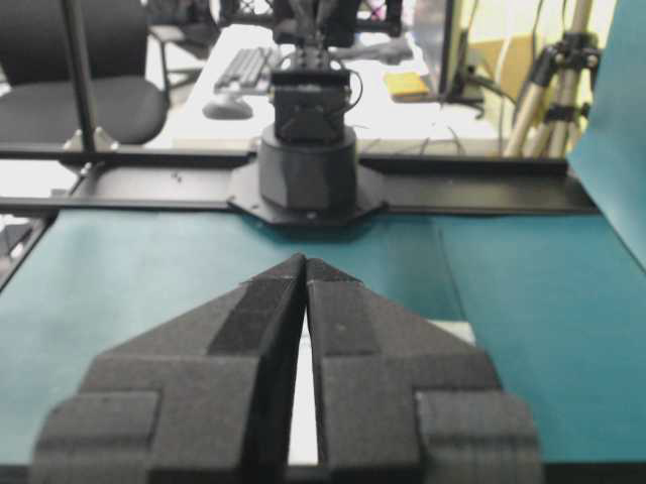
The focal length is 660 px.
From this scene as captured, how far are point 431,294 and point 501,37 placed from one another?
0.88 meters

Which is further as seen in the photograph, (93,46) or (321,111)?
(93,46)

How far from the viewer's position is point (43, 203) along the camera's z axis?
0.78m

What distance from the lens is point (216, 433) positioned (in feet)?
0.29

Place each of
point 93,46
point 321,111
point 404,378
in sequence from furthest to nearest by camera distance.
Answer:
point 93,46 → point 321,111 → point 404,378

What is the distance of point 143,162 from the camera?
0.92 meters

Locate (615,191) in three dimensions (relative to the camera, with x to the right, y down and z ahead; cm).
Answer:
(35.1, -7.2, 77.8)

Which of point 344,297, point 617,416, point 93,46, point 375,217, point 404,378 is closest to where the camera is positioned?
point 404,378

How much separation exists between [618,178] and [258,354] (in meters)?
0.75

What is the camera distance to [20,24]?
1.73 meters

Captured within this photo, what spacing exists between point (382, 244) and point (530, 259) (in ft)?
0.54

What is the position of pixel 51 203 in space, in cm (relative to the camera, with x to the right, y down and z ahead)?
(-31.9, -5.8, 78.4)

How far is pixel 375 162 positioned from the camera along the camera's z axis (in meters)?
0.92

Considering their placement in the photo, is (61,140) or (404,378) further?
(61,140)

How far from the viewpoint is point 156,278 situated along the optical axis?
676 mm

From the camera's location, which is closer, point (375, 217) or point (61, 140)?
point (375, 217)

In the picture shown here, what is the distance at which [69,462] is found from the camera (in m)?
0.08

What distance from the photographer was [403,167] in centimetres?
91.9

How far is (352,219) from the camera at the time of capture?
0.76 m

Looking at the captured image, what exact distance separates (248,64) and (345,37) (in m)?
0.70

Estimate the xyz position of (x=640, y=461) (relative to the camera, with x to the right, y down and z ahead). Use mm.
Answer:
(239, 156, 487)

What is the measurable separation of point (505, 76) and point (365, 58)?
0.30m

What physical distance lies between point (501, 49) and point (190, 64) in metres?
2.36
